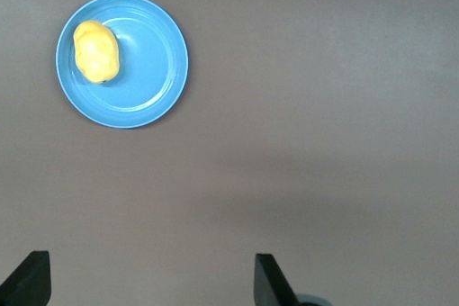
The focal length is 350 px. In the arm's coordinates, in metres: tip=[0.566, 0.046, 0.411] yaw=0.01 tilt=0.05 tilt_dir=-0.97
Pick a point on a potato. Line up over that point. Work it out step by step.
Potato: pixel (96, 52)
Where the gripper would land: (161, 130)
Offset right in the picture ≈ -0.090 m
Offset up in the picture ≈ 0.122 m
Picture right, in the arm's axes = (cos(yaw), sin(yaw)) = (cos(0.01), sin(0.01)) = (1.000, 0.010)
Picture up, in the arm's axes = (-sin(yaw), cos(yaw)) = (-0.010, 1.000)
Move = offset right · picture right + offset up · picture up = -0.090 · (1.000, 0.010) + 0.122 · (-0.010, 1.000) = (-0.091, 0.121) m
Goal = tip + move = (0.566, 0.046) + (-0.091, 0.121) = (0.475, 0.167) m
Distance to move = √((-0.091)² + 0.121²) = 0.151 m
Lined up to begin with (within 0.02 m)? 0.151 ≥ 0.02, so no
